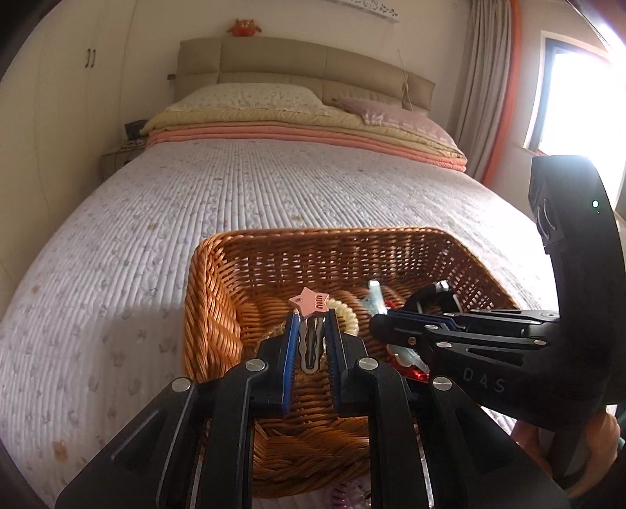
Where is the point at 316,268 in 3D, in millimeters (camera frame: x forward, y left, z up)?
(225, -3, -8)

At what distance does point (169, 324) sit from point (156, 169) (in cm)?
50.2

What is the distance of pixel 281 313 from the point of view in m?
0.20

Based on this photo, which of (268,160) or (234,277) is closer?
(234,277)

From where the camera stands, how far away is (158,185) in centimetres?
41.5

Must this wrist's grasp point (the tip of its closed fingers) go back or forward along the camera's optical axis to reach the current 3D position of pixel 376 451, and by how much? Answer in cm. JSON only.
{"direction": "back", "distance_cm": 8.4}

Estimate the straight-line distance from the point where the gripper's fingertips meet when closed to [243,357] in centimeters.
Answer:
6.9

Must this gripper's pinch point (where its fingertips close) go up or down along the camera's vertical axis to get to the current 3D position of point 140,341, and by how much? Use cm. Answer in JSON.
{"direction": "down", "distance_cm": 3.6}

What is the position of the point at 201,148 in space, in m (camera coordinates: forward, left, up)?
(0.689, 0.375, 0.374)

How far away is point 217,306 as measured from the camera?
155 millimetres

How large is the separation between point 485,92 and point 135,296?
240.6 centimetres

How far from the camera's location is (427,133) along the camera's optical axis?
109.3 cm

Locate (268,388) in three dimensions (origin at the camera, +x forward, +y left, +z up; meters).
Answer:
(0.069, 0.014, -0.042)

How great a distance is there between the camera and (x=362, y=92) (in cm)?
133.4

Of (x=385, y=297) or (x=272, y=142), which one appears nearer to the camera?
(x=385, y=297)

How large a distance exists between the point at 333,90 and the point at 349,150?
2.365 feet

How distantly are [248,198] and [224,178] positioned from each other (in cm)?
12.5

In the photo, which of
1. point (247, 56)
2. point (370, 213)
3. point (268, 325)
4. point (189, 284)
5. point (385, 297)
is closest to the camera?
point (189, 284)

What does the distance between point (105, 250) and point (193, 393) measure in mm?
302

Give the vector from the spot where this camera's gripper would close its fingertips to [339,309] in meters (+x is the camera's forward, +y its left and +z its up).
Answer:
(0.063, -0.022, -0.007)

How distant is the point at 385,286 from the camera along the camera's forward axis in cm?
25.0

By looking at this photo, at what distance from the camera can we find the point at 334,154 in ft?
2.63

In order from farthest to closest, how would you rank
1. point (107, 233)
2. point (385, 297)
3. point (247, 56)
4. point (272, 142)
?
point (247, 56), point (272, 142), point (107, 233), point (385, 297)

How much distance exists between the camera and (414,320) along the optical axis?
0.440 feet

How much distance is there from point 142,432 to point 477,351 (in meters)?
0.12

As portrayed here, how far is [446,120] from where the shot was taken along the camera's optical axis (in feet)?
5.59

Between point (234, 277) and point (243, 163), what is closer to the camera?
point (234, 277)
